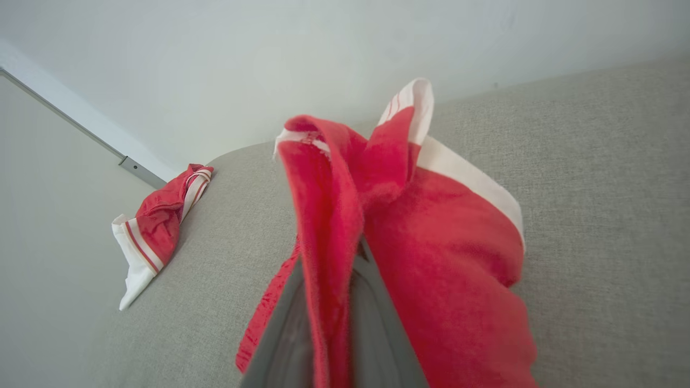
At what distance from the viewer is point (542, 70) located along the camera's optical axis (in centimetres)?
35.3

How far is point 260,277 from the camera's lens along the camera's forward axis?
24.2cm

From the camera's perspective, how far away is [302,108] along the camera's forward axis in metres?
0.548

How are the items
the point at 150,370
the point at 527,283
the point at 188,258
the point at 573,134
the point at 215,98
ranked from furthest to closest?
the point at 215,98 → the point at 188,258 → the point at 150,370 → the point at 573,134 → the point at 527,283

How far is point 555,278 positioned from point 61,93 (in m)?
1.250

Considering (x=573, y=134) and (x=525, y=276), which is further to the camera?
(x=573, y=134)

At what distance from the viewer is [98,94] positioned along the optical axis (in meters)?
0.754

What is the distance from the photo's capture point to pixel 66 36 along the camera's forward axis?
59.1 cm

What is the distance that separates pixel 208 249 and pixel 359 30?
36.2 centimetres

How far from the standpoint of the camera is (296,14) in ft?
1.290

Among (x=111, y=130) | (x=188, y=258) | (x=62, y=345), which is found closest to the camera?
(x=188, y=258)

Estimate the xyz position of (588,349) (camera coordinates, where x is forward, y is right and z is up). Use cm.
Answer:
(11.6, 11.2, -7.3)

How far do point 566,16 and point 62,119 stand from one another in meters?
1.248

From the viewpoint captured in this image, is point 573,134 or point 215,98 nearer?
point 573,134

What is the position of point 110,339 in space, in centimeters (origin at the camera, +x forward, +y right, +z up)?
(33.7, -31.3, -19.6)

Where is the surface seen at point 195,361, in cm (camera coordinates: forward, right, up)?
(22.9, -13.3, -15.1)

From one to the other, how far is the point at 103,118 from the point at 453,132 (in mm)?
1114

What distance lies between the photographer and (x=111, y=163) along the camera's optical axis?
34.49 inches

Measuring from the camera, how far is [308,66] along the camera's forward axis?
46.0 centimetres

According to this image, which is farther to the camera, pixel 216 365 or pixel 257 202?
pixel 257 202

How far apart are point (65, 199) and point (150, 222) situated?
73.8 cm

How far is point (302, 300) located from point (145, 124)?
98.7cm

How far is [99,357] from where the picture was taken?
1.085 ft
